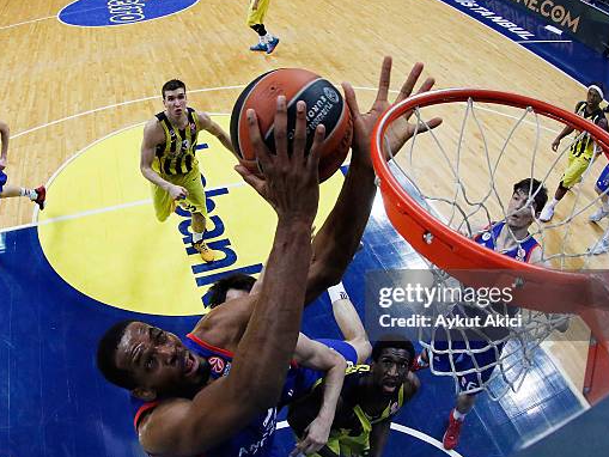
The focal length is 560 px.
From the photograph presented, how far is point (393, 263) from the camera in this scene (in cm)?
556

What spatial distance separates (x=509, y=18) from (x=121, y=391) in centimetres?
1141

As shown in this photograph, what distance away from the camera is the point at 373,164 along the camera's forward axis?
2181 mm

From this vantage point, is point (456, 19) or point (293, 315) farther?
point (456, 19)

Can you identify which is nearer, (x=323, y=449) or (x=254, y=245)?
(x=323, y=449)

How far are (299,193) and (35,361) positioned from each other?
412 cm

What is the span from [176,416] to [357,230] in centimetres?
97

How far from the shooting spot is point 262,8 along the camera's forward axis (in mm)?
10008

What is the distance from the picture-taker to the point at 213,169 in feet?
22.9

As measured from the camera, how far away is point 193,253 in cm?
577

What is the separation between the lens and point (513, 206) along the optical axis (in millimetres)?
4216

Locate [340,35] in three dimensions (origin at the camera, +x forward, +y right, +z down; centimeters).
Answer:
(1116, 72, -388)

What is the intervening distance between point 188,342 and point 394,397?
1.30 metres

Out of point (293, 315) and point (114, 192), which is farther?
point (114, 192)

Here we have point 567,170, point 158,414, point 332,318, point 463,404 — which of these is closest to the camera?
point 158,414

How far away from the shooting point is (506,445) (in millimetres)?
4015

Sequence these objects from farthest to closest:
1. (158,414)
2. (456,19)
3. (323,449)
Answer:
(456,19) > (323,449) > (158,414)

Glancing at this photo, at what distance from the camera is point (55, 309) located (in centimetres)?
514

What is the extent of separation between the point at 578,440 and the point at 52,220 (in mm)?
6199

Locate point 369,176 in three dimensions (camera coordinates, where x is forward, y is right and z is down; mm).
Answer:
(2206, 255, -206)

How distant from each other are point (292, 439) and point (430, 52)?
8359 mm

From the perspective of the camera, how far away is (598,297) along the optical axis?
62.0 inches

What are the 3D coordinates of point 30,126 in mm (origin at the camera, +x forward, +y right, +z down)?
(8234, -4064, -1518)
